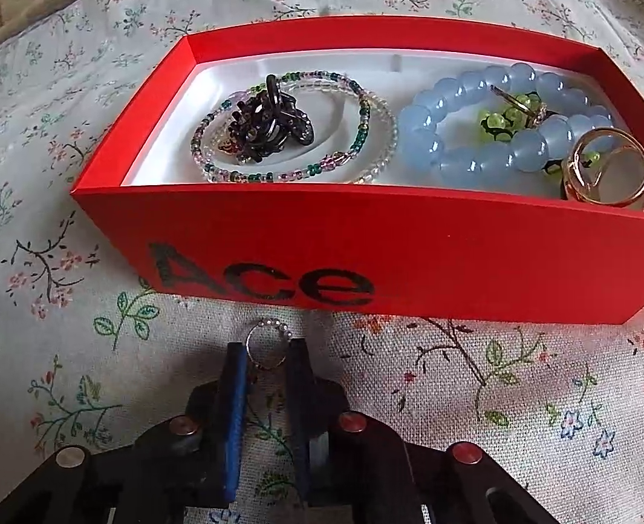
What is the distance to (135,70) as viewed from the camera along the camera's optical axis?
25.4 cm

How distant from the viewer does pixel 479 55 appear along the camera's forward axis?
0.12 metres

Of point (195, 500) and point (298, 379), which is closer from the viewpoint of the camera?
point (195, 500)

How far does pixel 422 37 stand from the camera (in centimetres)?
11.9

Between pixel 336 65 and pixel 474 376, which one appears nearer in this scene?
pixel 474 376

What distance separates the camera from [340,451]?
0.242ft

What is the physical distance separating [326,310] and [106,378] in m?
0.08

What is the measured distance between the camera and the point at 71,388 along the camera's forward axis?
10.9 cm

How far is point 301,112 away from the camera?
0.366 feet

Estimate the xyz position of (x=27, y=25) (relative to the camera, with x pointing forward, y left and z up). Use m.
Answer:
(0.375, 0.465, 0.397)

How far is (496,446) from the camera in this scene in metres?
0.09

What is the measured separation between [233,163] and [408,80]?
0.07 m

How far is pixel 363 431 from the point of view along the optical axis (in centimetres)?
7.6

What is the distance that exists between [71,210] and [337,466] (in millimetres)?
165

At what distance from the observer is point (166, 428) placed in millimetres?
72

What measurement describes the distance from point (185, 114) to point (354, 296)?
88mm

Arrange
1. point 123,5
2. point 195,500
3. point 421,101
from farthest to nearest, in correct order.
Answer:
point 123,5 → point 421,101 → point 195,500

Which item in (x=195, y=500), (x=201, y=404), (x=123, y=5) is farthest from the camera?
(x=123, y=5)

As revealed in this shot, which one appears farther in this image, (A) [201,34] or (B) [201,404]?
(A) [201,34]

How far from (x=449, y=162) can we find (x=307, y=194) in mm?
46

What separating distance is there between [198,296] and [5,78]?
523mm

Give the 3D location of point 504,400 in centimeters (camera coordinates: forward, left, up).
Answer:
(9.3, -5.3, -3.9)

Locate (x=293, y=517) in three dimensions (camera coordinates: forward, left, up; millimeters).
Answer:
(85, 5, -70)
